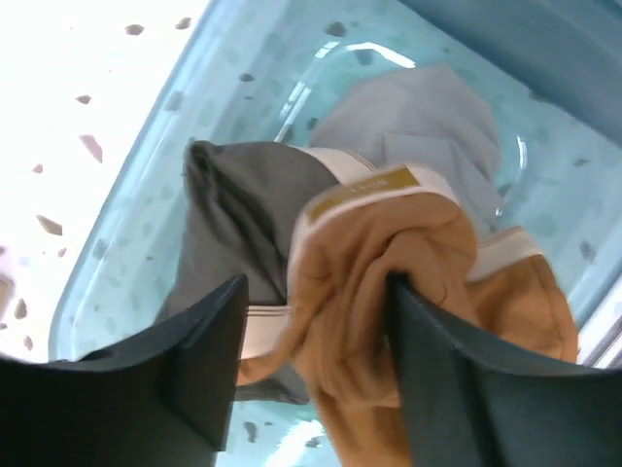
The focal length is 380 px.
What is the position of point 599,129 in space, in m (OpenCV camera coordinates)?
(0.186, -0.072, 0.250)

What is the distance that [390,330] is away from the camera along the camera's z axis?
5.35 inches

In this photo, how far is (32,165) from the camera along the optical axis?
30.5 cm

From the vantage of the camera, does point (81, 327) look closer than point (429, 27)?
No

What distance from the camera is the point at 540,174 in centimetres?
26.8

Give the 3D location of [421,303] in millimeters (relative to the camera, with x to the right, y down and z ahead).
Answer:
(30, 18, 111)

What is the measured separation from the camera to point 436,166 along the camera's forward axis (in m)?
0.230

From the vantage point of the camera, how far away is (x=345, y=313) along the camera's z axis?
0.138 meters

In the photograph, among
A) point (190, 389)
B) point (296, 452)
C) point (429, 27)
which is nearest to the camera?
point (190, 389)

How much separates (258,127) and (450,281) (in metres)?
0.198

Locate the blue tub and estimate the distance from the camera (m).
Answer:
(136, 185), 0.299 m

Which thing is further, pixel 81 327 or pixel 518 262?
pixel 81 327

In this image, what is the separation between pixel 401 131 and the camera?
235mm

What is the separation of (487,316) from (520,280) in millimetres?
24

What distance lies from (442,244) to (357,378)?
58 millimetres

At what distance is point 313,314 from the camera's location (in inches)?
5.71

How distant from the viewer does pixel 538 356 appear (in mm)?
75

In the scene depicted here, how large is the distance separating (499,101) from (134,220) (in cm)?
28.2
